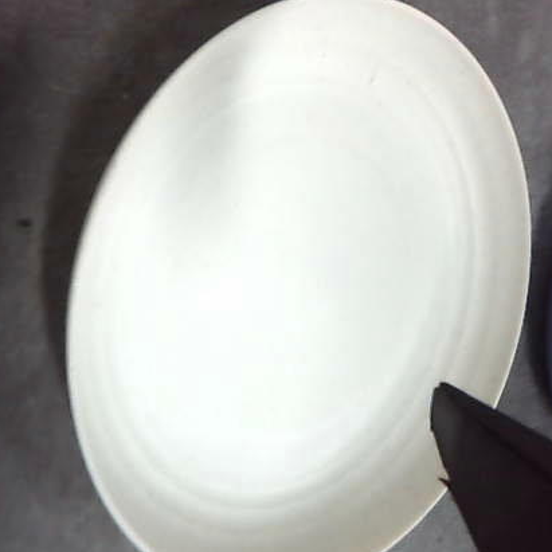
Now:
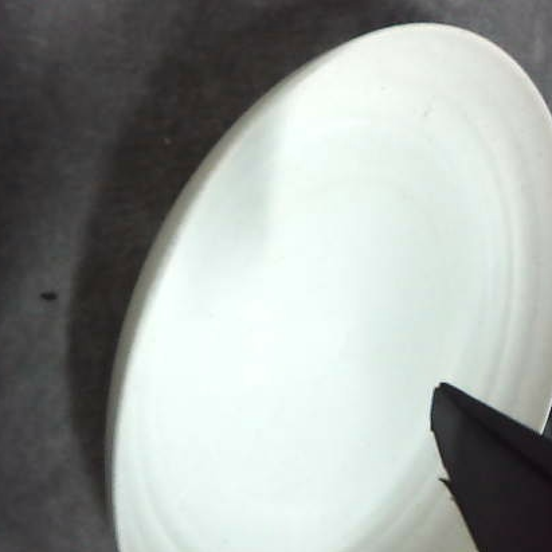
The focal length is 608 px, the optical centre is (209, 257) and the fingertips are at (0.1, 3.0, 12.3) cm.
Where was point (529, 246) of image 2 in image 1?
[486, 205]
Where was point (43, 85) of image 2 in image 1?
[15, 47]
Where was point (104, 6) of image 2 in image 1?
out of view
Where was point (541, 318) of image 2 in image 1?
[502, 276]
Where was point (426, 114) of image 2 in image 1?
[372, 81]
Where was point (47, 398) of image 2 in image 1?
[25, 309]
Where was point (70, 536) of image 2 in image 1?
[48, 434]
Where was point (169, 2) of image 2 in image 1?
out of view
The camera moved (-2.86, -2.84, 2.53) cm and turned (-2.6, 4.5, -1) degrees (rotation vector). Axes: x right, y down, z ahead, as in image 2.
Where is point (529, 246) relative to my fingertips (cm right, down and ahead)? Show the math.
In image 1: (486, 205)
Lens distortion: small
With the camera's turn undone = (486, 205) rotated by (2.6, -4.5, 1) degrees = (432, 183)
Parallax in x = 432 - 529 = -97 px
Pixels from centre = 432 - 209 = 223 px
Depth = (focal length * move right - pixels from centre * move ahead) / parallax = (608 * (-2.86) - 223 * 2.53) / (-97) = (-1738.88 - 564.19) / (-97) = -2303.07 / (-97) = 23.7 cm
Right of the camera = (x - centre x) * depth / focal length = (529 - 209) * 23.7 / 608 = 12.5 cm
Down from the camera = (y - centre y) * depth / focal length = (246 - 257) * 23.7 / 608 = -0.4 cm
From the fingertips = (right, down, depth) - fingertips = (12.5, -0.4, 23.7) - (0.1, 3.0, 12.3) = (12.4, -3.4, 11.4) cm
Is that point where the fingertips would close? no
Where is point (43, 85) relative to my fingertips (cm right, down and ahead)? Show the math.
In image 1: (15, 47)
Lens distortion: small
With the camera's turn undone = (15, 47) rotated by (2.6, -4.5, 1) degrees = (-39, 5)
Parallax in x = -39 - 43 = -82 px
Pixels from centre = -39 - 209 = -248 px
Depth = (focal length * move right - pixels from centre * move ahead) / parallax = (608 * (-2.86) - (-248) * 2.53) / (-82) = (-1738.88 - (-627.44)) / (-82) = -1111.44 / (-82) = 13.6 cm
Right of the camera = (x - centre x) * depth / focal length = (43 - 209) * 13.6 / 608 = -3.7 cm
Down from the camera = (y - centre y) * depth / focal length = (85 - 257) * 13.6 / 608 = -3.8 cm
From the fingertips = (right, down, depth) - fingertips = (-3.7, -3.8, 13.6) - (0.1, 3.0, 12.3) = (-3.8, -6.8, 1.3) cm
Is that point where the fingertips would close? no
